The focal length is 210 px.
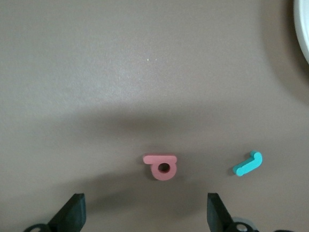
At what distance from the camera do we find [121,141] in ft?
0.654

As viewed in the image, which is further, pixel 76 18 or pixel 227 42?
pixel 227 42

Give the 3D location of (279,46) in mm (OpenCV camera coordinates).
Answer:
(133, -73, 215)

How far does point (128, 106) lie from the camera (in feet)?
0.649

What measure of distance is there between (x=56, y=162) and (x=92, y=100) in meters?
0.065

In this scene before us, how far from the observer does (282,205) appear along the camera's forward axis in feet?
0.750

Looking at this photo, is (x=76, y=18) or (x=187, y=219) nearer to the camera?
(x=76, y=18)

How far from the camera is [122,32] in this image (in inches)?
7.59

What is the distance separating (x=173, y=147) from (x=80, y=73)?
0.112m

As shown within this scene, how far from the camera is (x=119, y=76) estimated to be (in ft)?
0.640

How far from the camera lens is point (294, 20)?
200 millimetres

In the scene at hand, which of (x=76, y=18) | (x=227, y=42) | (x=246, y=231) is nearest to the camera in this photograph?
(x=246, y=231)

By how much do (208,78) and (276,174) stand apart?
13.3cm

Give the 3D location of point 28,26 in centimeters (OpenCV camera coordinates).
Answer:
(-10.9, -7.8, 18.2)

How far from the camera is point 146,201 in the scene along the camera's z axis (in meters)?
0.207

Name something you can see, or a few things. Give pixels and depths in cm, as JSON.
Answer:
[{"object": "desk", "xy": [121, 58], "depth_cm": 19.4}]

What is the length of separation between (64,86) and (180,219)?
174 mm

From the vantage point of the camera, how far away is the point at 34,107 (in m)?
0.187
